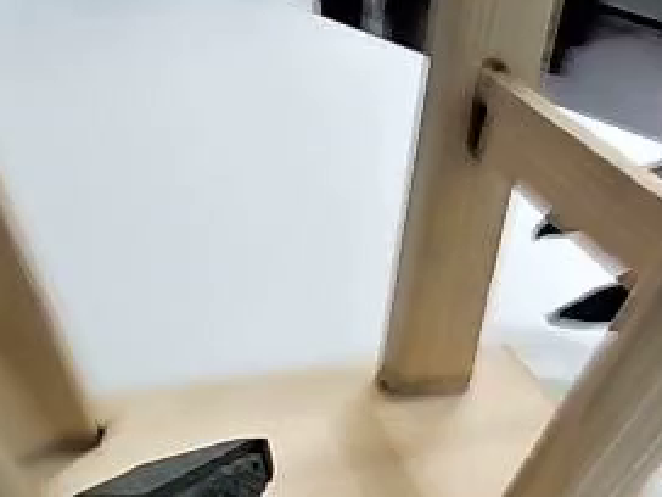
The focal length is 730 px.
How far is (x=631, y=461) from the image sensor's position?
17.3cm

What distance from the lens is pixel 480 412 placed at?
0.906 ft

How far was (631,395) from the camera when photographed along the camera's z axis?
6.31 inches

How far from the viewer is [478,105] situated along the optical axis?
23.6 cm

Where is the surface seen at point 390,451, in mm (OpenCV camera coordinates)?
(20, 71, 253)

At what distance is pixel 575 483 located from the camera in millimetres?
181

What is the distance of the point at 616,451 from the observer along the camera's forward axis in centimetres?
17.0

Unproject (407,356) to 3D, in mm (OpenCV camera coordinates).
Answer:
(29, 41, 279)

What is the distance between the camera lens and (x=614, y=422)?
0.166m

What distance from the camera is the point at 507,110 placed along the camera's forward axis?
0.219 metres

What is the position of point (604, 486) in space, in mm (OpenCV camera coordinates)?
(72, 62, 180)

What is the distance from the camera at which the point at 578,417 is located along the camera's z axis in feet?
0.571
